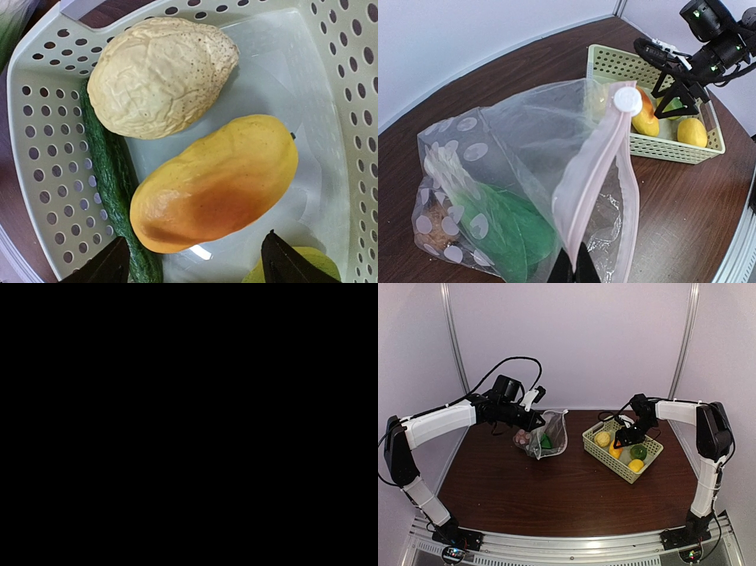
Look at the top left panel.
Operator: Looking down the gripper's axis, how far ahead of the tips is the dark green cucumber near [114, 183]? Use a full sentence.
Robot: Measured along the approach axis, the fingertips are short of the dark green cucumber near [114, 183] by 0.048 m.
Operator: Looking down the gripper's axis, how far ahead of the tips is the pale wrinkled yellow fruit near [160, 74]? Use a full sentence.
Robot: Measured along the approach axis, the fingertips are short of the pale wrinkled yellow fruit near [160, 74] by 0.021 m.
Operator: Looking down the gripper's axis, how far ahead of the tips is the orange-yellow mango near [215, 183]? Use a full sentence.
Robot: Measured along the approach axis, the fingertips are short of the orange-yellow mango near [215, 183] by 0.008 m.
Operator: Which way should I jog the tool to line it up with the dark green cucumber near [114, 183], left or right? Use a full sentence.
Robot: To center on the dark green cucumber near [114, 183], the arm must translate left.
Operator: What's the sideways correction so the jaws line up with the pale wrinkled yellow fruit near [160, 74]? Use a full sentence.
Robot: The left/right gap between the gripper fingers and the pale wrinkled yellow fruit near [160, 74] measures 0.015 m left.
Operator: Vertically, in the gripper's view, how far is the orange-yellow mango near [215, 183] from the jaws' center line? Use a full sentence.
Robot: In end-effector coordinates, the vertical delta from the gripper's pointing axis to the orange-yellow mango near [215, 183] is 0.036 m up.
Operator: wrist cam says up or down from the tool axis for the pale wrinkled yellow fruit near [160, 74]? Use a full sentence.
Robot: Going by the hand-eye camera, the hand must shift toward the pale wrinkled yellow fruit near [160, 74] up.
